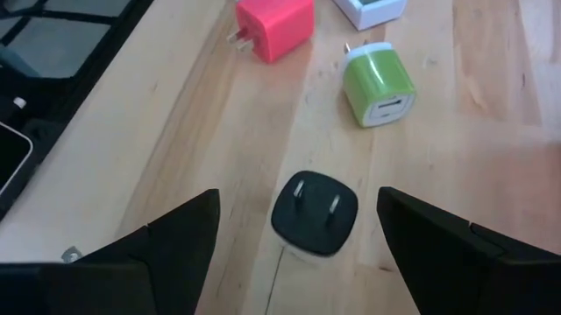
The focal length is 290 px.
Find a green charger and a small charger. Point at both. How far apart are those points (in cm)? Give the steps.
Green charger: at (378, 83), depth ≈ 14.3 cm
Small charger: at (316, 213), depth ≈ 10.5 cm
Gap in the image plane ≈ 6.7 cm
Depth gap = 14.3 - 10.5 = 3.8 cm
Straight-line distance = √(gap in the image plane² + depth gap²) = √(6.7² + 3.8²) = 7.7 cm
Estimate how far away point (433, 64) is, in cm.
18.0
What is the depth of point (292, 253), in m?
0.135
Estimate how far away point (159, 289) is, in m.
0.064
